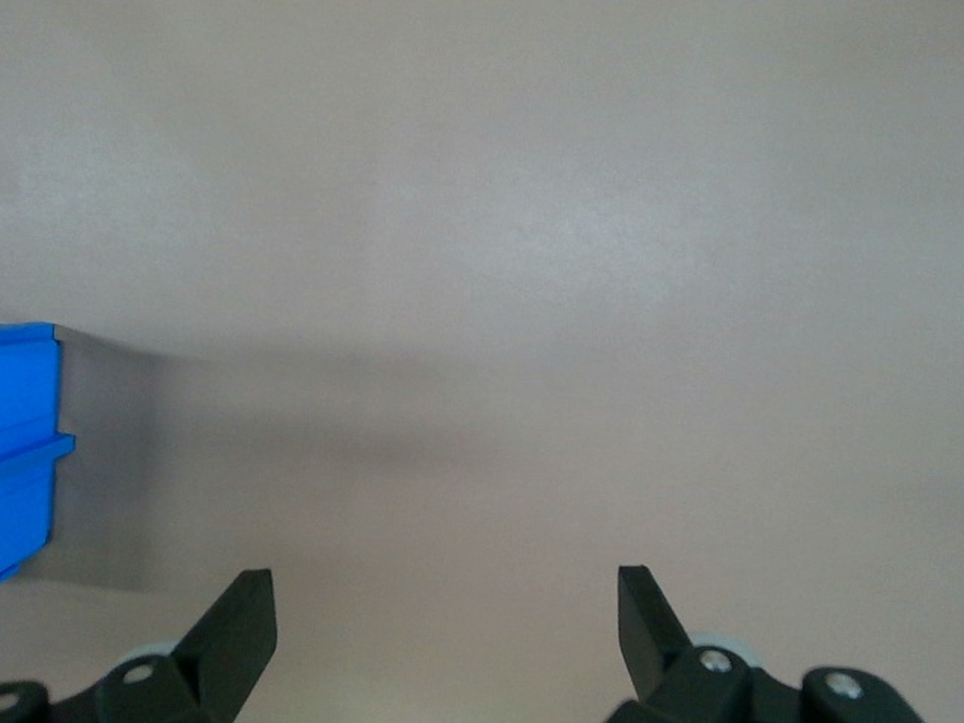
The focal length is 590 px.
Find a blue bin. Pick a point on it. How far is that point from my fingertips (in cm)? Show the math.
Where the fingertips would meet: pixel (447, 576), depth: about 16.4 cm
Blue bin: pixel (32, 445), depth: about 56.5 cm
Ahead = object depth - fingertip depth = 56.5 - 16.4 = 40.1 cm
Right of the fingertips: about -43.3 cm
Down from the fingertips: about 2.0 cm
Total distance = sqrt(ahead^2 + right^2 + down^2) = sqrt(40.1^2 + (-43.3)^2 + 2.0^2) = 59.0 cm
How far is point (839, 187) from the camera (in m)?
0.587
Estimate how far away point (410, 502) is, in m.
0.624
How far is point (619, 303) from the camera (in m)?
0.599
